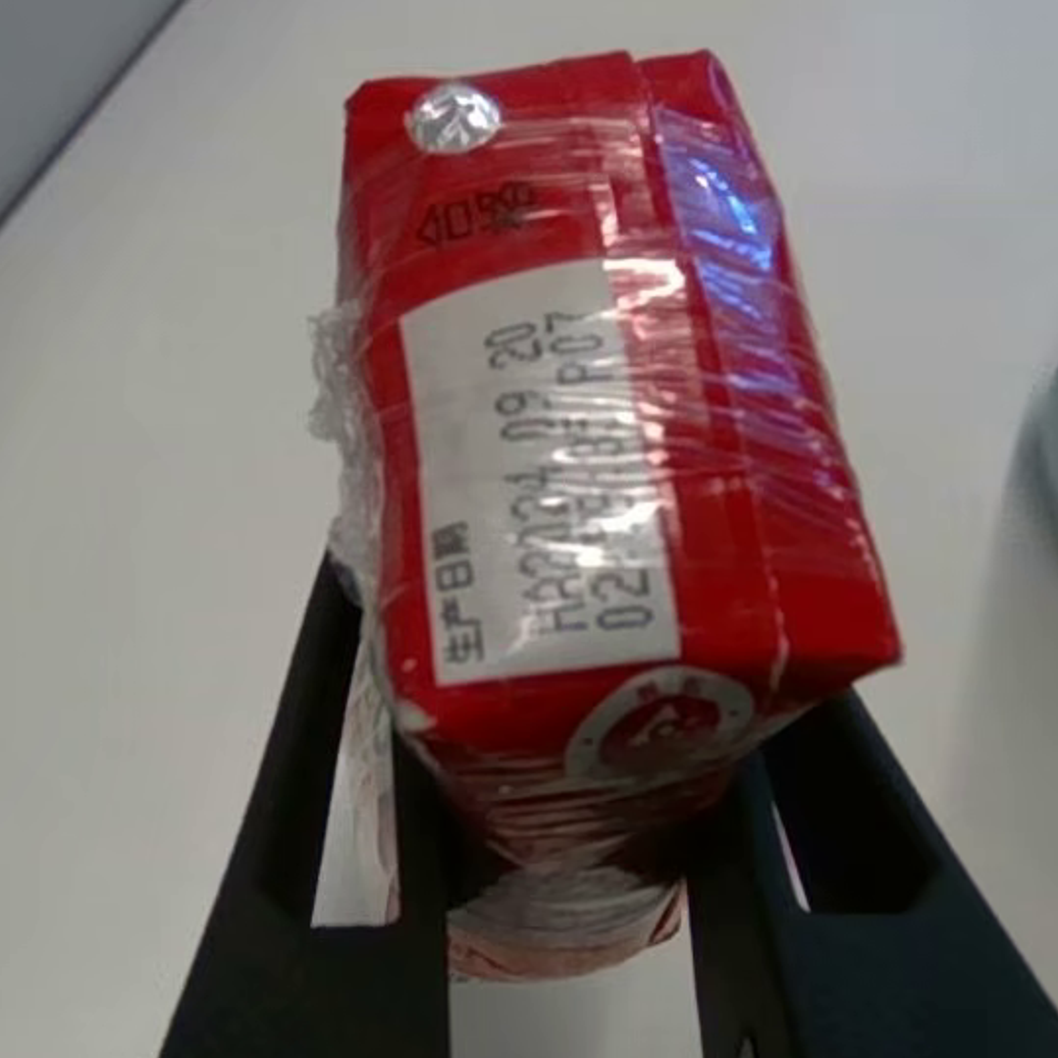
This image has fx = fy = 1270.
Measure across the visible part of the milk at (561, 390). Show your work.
Physical span ~ 6.9 cm
Edge pixels: (471, 76), (683, 816)
Span in the image = sqrt((683 - 471)**2 + (816 - 76)**2) = 770 px
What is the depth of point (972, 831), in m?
0.199
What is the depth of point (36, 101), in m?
0.245
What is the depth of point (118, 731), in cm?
20.0
